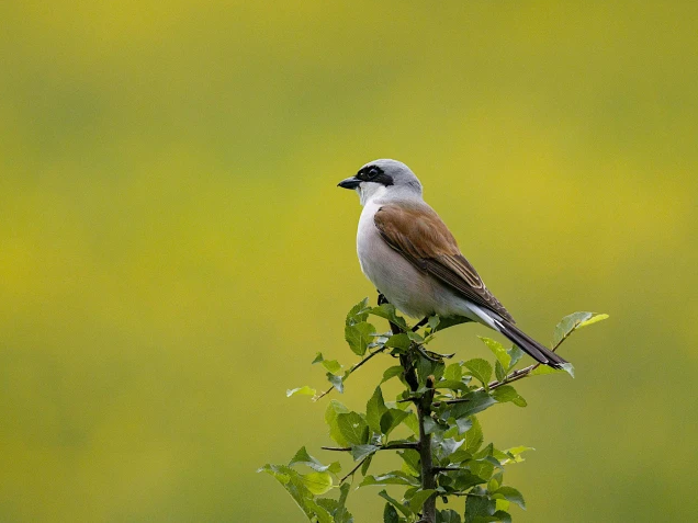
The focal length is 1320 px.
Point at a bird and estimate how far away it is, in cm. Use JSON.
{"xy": [424, 258], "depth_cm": 88.4}
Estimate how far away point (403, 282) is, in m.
0.883
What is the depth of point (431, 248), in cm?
88.8
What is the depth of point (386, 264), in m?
0.892
